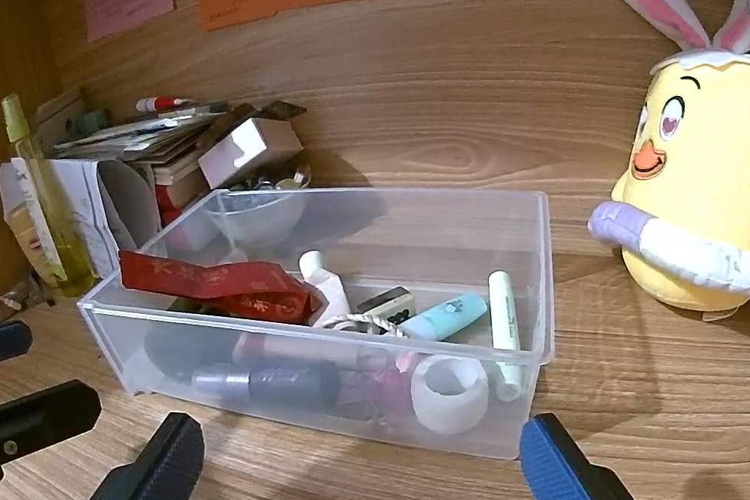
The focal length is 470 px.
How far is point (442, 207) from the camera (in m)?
0.311
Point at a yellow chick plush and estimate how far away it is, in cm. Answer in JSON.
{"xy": [714, 181], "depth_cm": 20.0}
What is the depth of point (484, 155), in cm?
39.4
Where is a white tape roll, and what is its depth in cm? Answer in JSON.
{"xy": [449, 389], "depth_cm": 19.3}
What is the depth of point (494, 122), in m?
0.374
